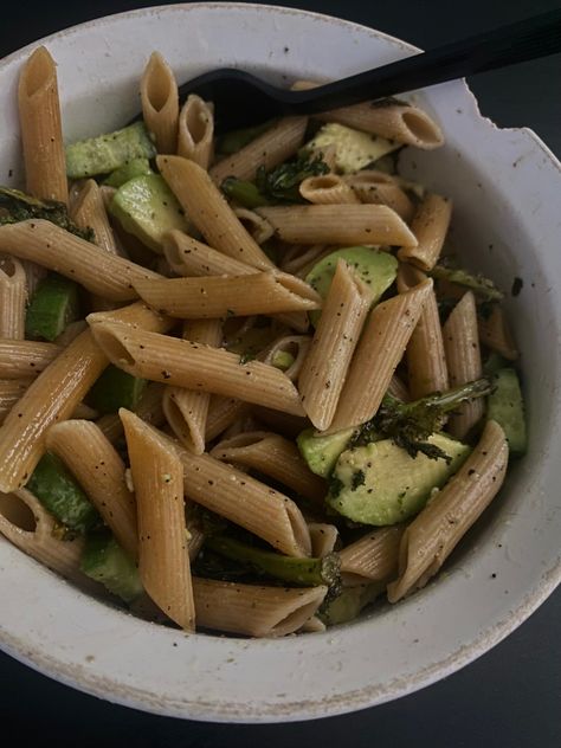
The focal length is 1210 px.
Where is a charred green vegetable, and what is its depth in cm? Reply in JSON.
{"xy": [418, 419], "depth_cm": 28.2}
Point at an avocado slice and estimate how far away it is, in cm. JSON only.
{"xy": [389, 479], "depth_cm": 27.9}
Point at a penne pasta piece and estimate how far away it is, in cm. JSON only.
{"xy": [160, 520], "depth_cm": 26.4}
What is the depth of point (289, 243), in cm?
31.3
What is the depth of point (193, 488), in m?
0.274
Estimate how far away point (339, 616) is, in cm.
27.9
